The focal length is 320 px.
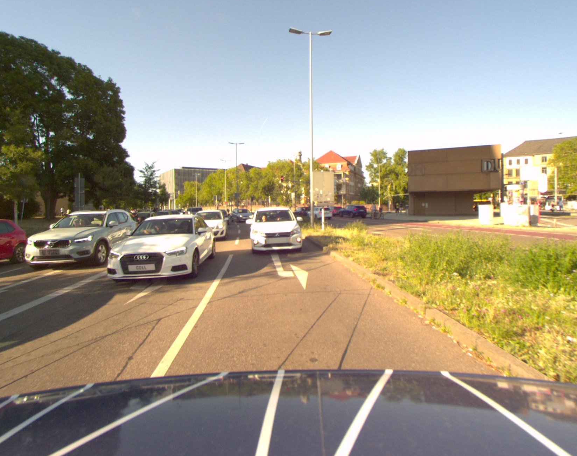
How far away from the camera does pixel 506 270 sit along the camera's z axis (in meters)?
5.74

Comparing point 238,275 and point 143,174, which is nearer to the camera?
point 238,275

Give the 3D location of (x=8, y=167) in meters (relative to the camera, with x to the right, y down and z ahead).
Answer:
(-11.88, -2.57, 13.15)

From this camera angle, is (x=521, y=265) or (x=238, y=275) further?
(x=238, y=275)

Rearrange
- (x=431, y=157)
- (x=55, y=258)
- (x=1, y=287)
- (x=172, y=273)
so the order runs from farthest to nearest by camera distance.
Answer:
1. (x=431, y=157)
2. (x=55, y=258)
3. (x=1, y=287)
4. (x=172, y=273)

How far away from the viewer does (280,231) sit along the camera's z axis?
32.6 feet

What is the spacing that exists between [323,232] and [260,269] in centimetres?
864

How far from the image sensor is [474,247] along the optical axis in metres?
7.32

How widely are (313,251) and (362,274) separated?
4367 mm

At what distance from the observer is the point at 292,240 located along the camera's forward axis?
982 centimetres

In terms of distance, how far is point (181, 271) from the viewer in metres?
6.42

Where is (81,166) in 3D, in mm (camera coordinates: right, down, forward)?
(-19597, -5882, 29498)

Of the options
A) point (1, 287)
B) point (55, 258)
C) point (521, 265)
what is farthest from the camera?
point (55, 258)

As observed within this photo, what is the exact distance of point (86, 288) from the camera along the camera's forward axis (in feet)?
22.9

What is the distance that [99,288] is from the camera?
6939mm

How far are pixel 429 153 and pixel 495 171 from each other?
6.65 meters

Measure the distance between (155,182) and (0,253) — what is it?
93.1ft

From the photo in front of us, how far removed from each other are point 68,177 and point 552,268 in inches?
1478

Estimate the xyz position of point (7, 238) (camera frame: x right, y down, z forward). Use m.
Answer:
(-8.63, 0.30, 9.63)

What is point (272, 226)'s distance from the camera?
10.3 metres

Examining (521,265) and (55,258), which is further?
(55,258)

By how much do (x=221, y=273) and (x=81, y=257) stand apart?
3.88m

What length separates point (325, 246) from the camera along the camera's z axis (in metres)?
11.3
